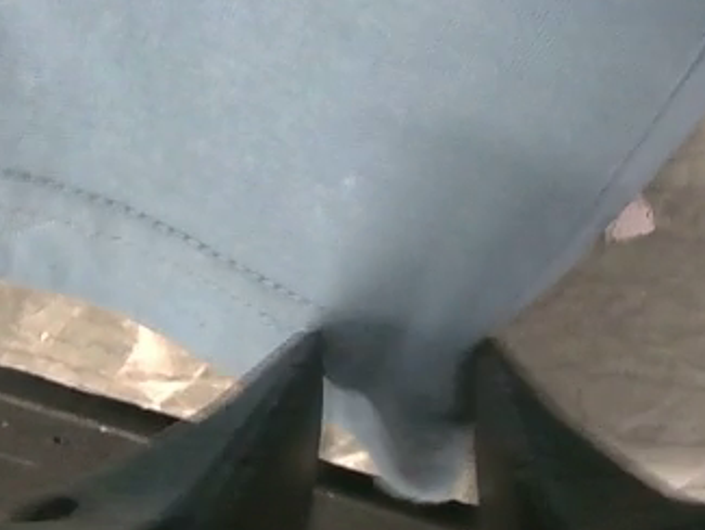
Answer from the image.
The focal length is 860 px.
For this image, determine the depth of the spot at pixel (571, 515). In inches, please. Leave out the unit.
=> 2.8
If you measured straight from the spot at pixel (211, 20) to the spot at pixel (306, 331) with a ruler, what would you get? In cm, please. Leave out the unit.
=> 5.6
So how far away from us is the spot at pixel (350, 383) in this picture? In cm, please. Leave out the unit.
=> 15.5
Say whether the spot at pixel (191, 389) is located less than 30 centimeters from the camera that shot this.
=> yes
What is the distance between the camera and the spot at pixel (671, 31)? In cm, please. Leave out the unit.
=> 11.0
